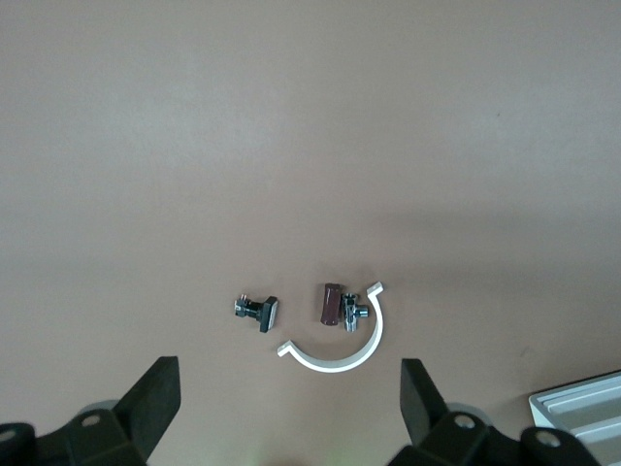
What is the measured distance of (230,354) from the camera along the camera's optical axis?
0.623m

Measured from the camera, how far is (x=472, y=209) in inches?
22.52

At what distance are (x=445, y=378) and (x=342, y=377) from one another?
174 mm

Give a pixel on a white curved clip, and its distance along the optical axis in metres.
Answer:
(336,366), 0.608 metres

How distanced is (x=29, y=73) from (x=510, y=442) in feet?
2.317

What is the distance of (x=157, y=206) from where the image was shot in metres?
0.578

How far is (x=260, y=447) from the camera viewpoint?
0.655m

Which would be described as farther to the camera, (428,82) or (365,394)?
(365,394)

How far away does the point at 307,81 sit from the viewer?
0.540m

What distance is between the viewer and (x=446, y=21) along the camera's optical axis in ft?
1.714

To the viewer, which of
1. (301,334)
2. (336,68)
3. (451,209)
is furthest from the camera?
(301,334)

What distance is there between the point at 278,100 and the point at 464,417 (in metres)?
0.515

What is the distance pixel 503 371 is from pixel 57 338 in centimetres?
74.5

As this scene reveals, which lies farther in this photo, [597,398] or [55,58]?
[597,398]

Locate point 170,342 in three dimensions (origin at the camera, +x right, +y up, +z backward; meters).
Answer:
(-0.237, -0.174, -0.621)

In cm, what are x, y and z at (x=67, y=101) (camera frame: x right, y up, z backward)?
(-36.3, 20.0, -55.0)

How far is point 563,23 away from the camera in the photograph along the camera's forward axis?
520mm

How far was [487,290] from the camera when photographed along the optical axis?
596 millimetres
